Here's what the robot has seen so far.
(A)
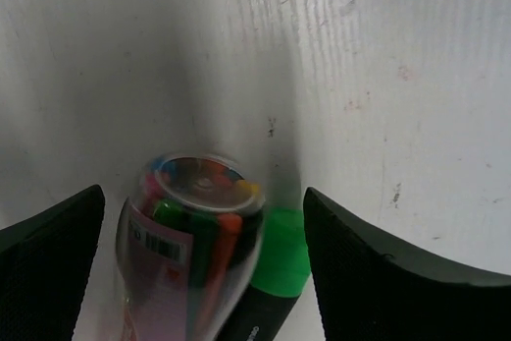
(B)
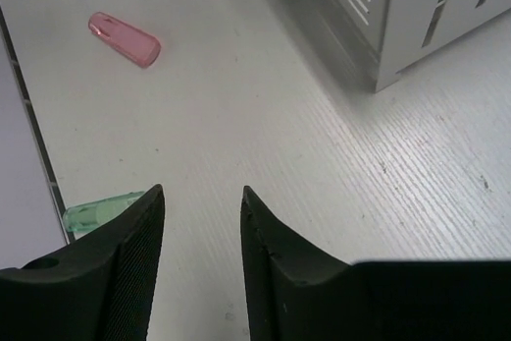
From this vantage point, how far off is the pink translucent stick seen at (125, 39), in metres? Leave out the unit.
0.354
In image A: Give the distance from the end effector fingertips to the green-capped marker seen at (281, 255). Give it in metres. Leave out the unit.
0.039
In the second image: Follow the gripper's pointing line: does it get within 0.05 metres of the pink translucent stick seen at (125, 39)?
No
